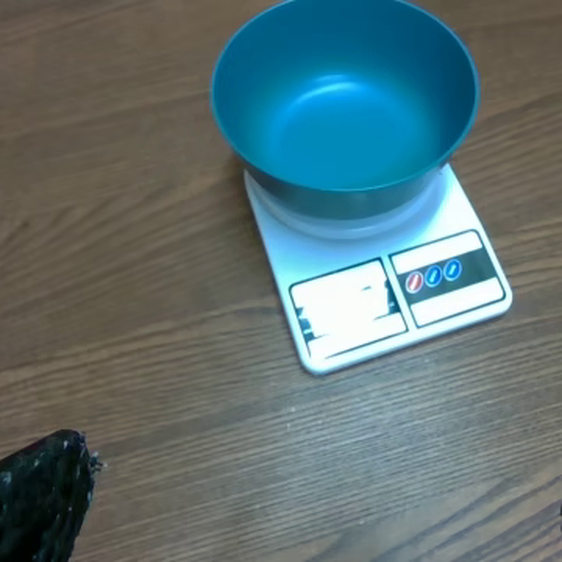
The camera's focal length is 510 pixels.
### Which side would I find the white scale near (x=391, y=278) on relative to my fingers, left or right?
right

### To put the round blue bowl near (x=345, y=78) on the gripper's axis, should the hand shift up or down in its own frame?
up

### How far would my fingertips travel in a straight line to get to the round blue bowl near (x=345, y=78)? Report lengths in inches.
13.8 in

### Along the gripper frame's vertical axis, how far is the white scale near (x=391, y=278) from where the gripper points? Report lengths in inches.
3.1 in down

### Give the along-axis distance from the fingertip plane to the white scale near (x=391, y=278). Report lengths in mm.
244 mm

